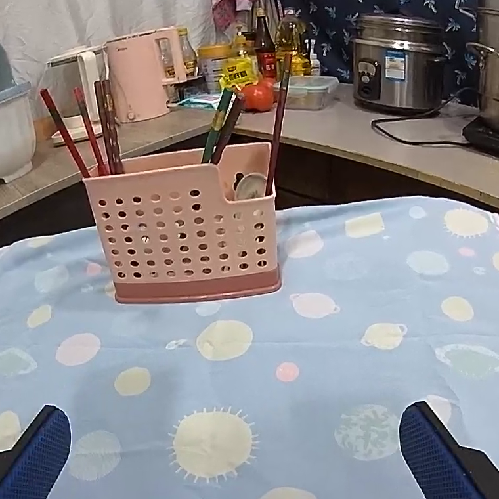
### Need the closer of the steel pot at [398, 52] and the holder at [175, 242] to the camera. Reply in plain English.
the holder

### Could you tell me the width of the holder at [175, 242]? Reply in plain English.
Around 18.0 cm, I'd say.

